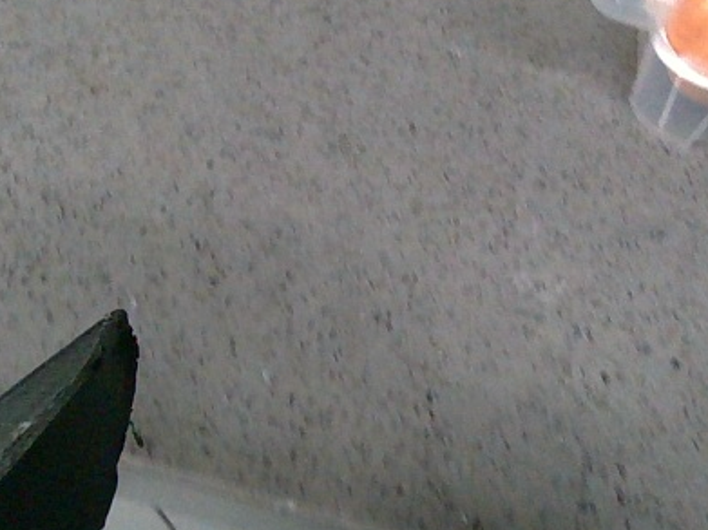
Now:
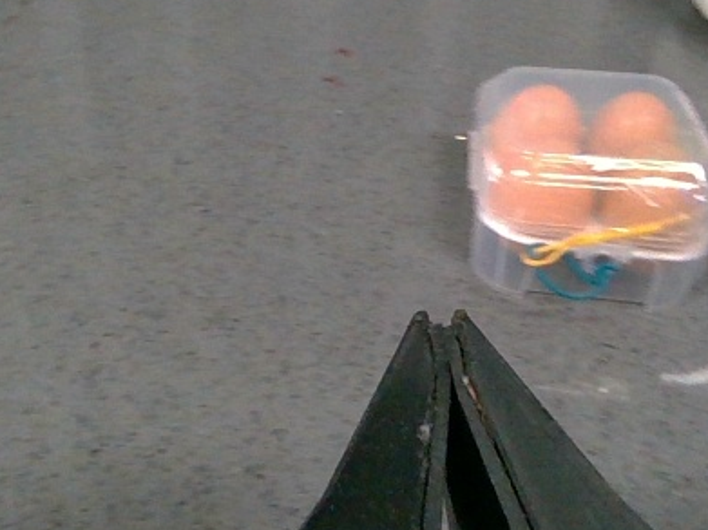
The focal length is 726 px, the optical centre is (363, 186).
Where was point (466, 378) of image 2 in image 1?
on the gripper
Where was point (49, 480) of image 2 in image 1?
[168, 306]
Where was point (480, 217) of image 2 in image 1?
[652, 53]
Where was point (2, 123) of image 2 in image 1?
out of view
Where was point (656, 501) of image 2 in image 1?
out of view
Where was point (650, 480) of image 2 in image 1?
out of view
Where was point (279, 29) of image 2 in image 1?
out of view
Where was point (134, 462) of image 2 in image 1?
[255, 296]
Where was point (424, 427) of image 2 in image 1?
on the gripper
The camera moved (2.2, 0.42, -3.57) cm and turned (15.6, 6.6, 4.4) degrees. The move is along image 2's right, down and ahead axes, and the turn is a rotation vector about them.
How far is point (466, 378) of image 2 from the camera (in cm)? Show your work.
Match in image 1: it moves with the camera, so can't triangulate
Depth ≈ 8.2 cm
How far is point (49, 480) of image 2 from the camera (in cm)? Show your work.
Match in image 1: (168, 306)
Lens distortion: small
With the camera's turn undone = (168, 306) rotated by (-15.6, -6.6, -4.4) degrees = (71, 555)
Parallax in y = 555 - 480 = 75 px
Pixels from centre = 555 - 186 = 369 px
Depth = (focal length · move down - pixels from centre · move ahead) / parallax = (726 · 0.42 - 369 · (-3.57)) / 75 = (304.92 - (-1317.33)) / 75 = 1622.25 / 75 = 21.6 cm
